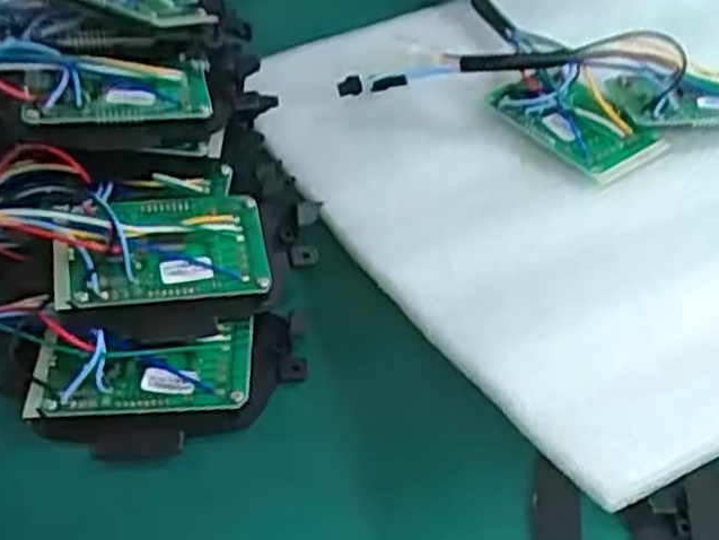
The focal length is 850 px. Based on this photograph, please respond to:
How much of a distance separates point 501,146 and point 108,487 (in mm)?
226

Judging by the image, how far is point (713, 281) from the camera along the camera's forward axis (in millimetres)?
323

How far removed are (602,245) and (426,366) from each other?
0.291ft

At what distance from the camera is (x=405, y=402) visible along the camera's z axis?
0.31 meters

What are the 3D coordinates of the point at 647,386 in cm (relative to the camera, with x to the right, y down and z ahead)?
(9.3, 3.8, 27.4)

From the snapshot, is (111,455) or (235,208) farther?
(235,208)

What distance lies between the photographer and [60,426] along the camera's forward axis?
1.040 ft

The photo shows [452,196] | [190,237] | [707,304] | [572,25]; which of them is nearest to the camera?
[707,304]

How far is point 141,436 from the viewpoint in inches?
12.36

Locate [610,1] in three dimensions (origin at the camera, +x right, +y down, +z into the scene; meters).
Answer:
(0.143, -0.153, 0.488)

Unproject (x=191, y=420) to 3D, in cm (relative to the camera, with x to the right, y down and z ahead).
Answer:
(-6.2, 5.6, 31.5)

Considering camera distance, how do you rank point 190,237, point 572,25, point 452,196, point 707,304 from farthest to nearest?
1. point 572,25
2. point 452,196
3. point 190,237
4. point 707,304

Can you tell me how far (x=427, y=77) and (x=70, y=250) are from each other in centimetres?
19.5

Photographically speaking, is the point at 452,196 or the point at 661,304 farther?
the point at 452,196

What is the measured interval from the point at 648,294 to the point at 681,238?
4.6 cm

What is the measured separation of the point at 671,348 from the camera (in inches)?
11.43

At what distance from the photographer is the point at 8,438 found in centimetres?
32.0

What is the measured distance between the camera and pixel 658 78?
40.7 centimetres

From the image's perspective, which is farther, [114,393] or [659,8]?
[659,8]

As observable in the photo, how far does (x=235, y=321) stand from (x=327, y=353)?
0.125ft

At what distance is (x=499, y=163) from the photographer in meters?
0.39

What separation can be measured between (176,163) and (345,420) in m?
0.14

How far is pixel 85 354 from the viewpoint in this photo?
0.32 metres
